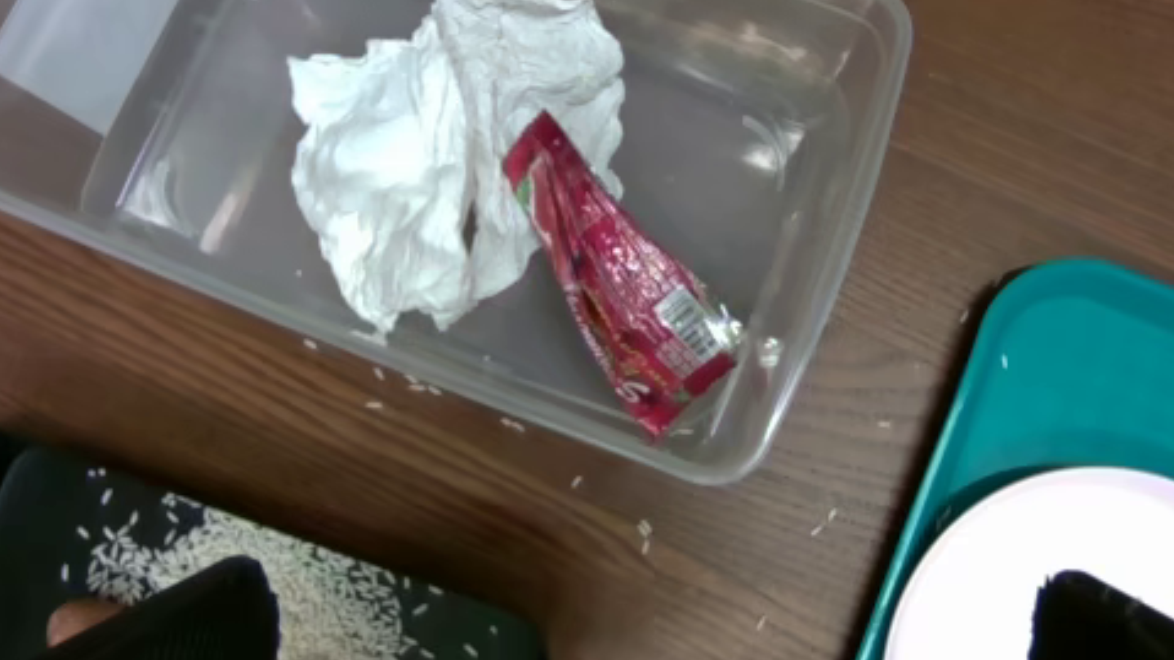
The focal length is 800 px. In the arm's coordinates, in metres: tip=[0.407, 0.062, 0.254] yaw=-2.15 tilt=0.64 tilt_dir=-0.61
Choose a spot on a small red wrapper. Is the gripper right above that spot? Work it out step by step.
Small red wrapper: pixel (662, 339)
Where the gripper would land: (638, 508)
Error right in the picture ≈ 0.009 m
Error up in the picture ≈ 0.072 m
Picture right, in the arm's axes = (cos(yaw), sin(yaw)) = (cos(-2.15), sin(-2.15)) = (-0.547, -0.837)
Picture up, in the arm's axes = (-sin(yaw), cos(yaw)) = (0.837, -0.547)
Move = error right × picture right + error up × picture up = 0.009 × (-0.547, -0.837) + 0.072 × (0.837, -0.547) = (0.055, -0.047) m
Goal = tip + move = (0.407, 0.062) + (0.055, -0.047) = (0.462, 0.015) m
Length of the move = √(0.055² + (-0.047)²) = 0.072 m
Lined up (within 0.02 m)? 0.072 ≥ 0.02, so no
